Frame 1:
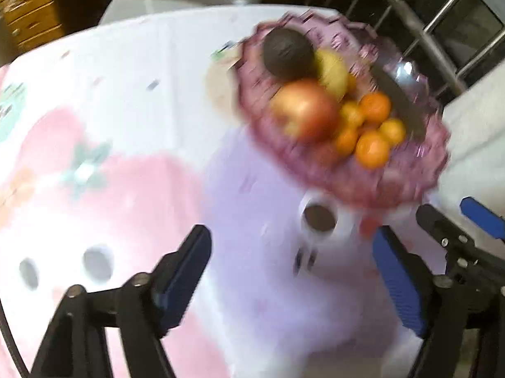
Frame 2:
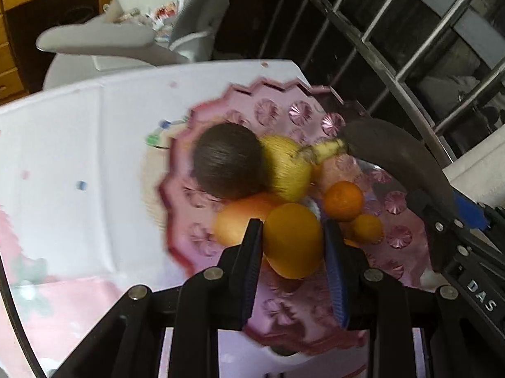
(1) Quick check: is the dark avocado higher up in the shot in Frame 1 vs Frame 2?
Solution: Yes.
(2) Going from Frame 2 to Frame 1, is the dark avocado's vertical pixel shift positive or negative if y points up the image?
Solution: Positive.
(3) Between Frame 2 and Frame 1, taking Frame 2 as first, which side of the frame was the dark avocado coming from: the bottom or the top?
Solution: The bottom.
